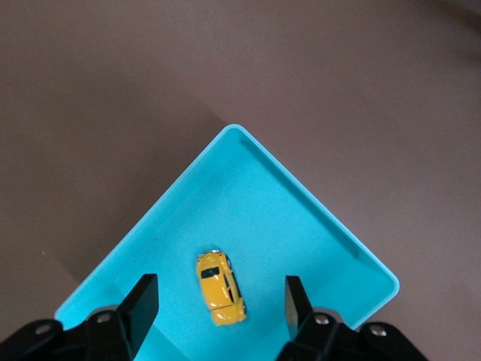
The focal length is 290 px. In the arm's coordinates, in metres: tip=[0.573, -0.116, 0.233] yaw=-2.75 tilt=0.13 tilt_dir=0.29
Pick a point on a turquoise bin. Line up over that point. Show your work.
Turquoise bin: at (236, 203)
Going straight down, the gripper lands at: (254, 207)
Offset right in the picture ≈ -0.025 m
Offset up in the picture ≈ 0.006 m
Picture right, in the arm's axes = (cos(yaw), sin(yaw)) = (cos(-2.75), sin(-2.75)) = (-0.924, -0.382)
Picture up, in the arm's axes = (-sin(yaw), cos(yaw)) = (0.382, -0.924)
Move = offset right * picture right + offset up * picture up = -0.025 * (-0.924, -0.382) + 0.006 * (0.382, -0.924) = (0.025, 0.004) m
Goal = tip + move = (0.573, -0.116) + (0.025, 0.004) = (0.598, -0.112) m
Length of the move = sqrt(0.025^2 + 0.004^2) = 0.025 m
Lined up to begin with (within 0.02 m)? 0.025 >= 0.02, so no
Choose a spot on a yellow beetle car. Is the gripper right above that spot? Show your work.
Yellow beetle car: at (222, 297)
Going straight down, the gripper lands at: (254, 207)
Offset right in the picture ≈ -0.041 m
Offset up in the picture ≈ -0.116 m
Picture right, in the arm's axes = (cos(yaw), sin(yaw)) = (cos(-2.75), sin(-2.75)) = (-0.924, -0.382)
Picture up, in the arm's axes = (-sin(yaw), cos(yaw)) = (0.382, -0.924)
Move = offset right * picture right + offset up * picture up = -0.041 * (-0.924, -0.382) + (-0.116) * (0.382, -0.924) = (-0.006, 0.123) m
Goal = tip + move = (0.573, -0.116) + (-0.006, 0.123) = (0.567, 0.007) m
Length of the move = sqrt((-0.006)^2 + 0.123^2) = 0.123 m
Lined up (within 0.02 m)? 0.123 >= 0.02, so no
